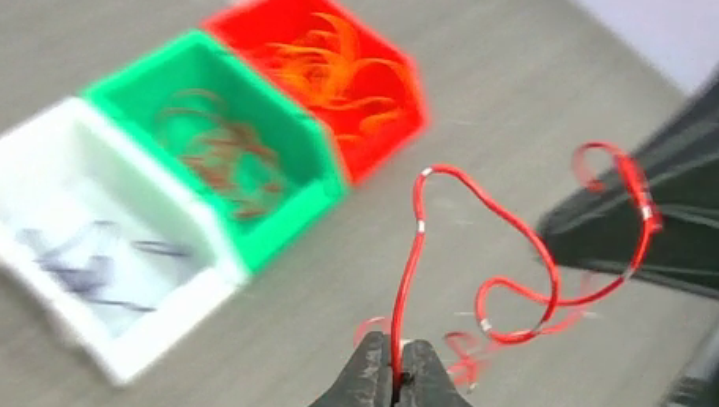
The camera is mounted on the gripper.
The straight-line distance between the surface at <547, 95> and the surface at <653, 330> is 11.4 inches.
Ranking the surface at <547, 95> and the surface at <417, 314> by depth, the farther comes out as the surface at <547, 95>.
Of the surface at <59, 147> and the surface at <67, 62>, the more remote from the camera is the surface at <67, 62>.
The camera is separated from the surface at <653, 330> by 24.2 inches.
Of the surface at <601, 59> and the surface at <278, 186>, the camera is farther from the surface at <601, 59>.
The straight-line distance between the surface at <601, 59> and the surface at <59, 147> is 23.9 inches.
